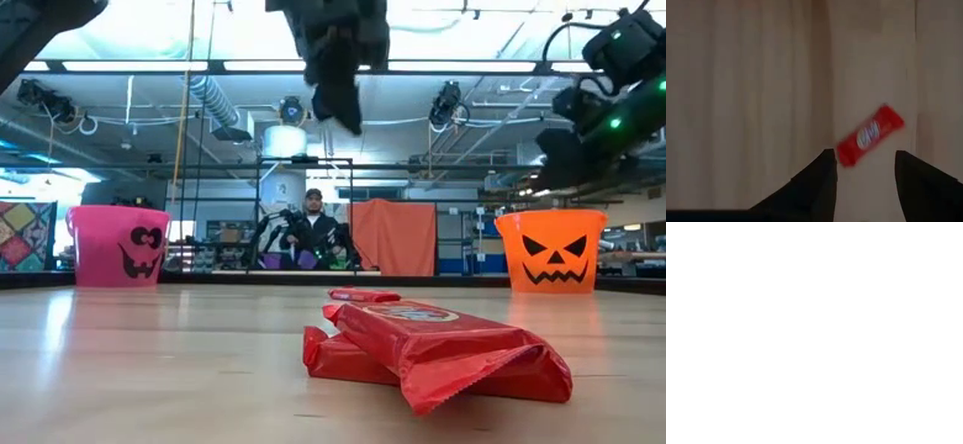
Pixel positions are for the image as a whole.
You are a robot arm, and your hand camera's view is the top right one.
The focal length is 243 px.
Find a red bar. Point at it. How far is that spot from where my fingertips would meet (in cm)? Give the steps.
Where the fingertips would meet: pixel (870, 163), depth ≈ 11.0 cm
Red bar: pixel (870, 136), depth ≈ 30.5 cm
Forward = object depth - fingertip depth = 30.5 - 11.0 = 19.5 cm
Right of the fingertips ≈ 1.8 cm
Down from the fingertips ≈ 0.0 cm
Distance = sqrt(forward^2 + right^2 + down^2) = sqrt(19.5^2 + 1.8^2 + 0.0^2) = 19.6 cm
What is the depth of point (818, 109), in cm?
30.3
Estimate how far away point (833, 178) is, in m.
0.09
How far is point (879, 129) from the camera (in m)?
0.31
